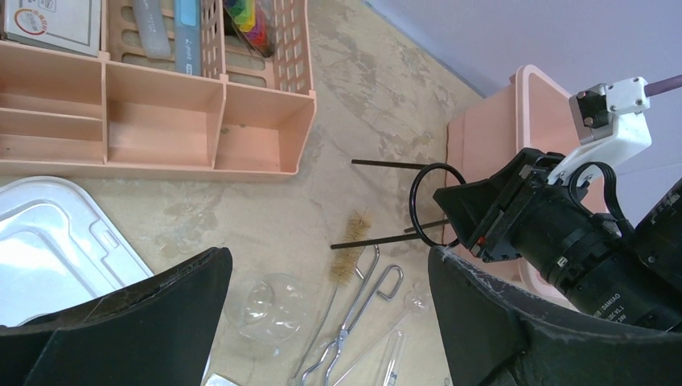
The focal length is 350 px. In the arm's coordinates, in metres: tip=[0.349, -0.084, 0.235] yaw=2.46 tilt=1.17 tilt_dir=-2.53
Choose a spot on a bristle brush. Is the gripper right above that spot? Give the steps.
Bristle brush: pixel (346, 263)
Going straight down, the gripper lands at: (210, 271)
Error right in the image: about 0.153 m
Error up in the image: about 0.015 m
Image right, in the arm's axes = (cos(yaw), sin(yaw)) = (cos(2.46), sin(2.46)) = (-0.777, 0.630)
Image up, in the arm's axes = (-sin(yaw), cos(yaw)) = (-0.630, -0.777)
Move = error right * image right + error up * image up = 0.153 * (-0.777, 0.630) + 0.015 * (-0.630, -0.777) = (-0.128, 0.085) m
New position = tip + move = (0.349, -0.084) + (-0.128, 0.085) = (0.221, 0.001) m
Distance to move = sqrt((-0.128)^2 + 0.085^2) = 0.154 m
Lined up (within 0.02 m)? 0.154 >= 0.02, so no
